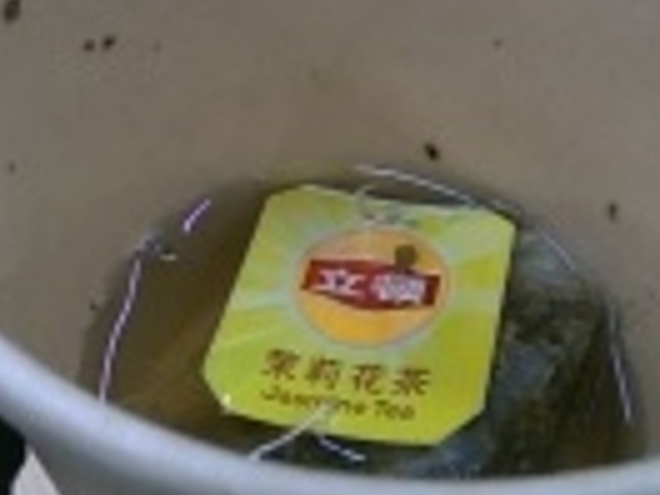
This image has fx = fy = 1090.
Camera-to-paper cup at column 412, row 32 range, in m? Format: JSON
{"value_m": 0.120}

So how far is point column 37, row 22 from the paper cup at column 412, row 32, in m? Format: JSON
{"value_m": 0.046}

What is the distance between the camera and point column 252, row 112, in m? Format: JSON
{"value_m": 0.127}

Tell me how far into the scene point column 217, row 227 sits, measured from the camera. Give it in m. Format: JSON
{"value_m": 0.135}

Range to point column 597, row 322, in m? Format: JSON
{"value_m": 0.122}

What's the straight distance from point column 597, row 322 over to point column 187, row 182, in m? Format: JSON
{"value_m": 0.049}

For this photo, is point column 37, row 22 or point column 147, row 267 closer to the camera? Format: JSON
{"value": "point column 37, row 22"}

